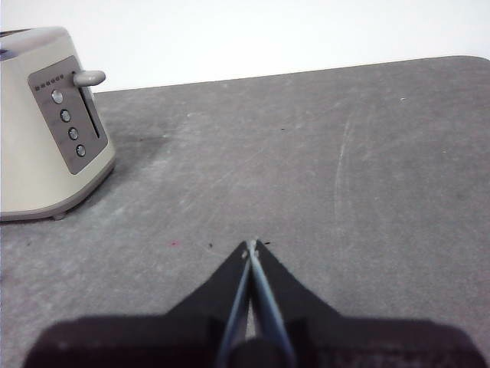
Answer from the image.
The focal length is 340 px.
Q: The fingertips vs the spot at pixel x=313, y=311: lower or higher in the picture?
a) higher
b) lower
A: a
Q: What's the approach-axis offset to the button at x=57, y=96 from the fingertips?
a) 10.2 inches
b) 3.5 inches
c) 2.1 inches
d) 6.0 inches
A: a
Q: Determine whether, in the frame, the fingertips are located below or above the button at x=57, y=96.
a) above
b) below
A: b
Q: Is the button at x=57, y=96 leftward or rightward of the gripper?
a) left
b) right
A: a
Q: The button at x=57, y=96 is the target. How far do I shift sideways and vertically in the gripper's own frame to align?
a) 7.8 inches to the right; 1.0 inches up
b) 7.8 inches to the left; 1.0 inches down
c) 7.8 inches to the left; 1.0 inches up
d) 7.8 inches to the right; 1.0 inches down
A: c
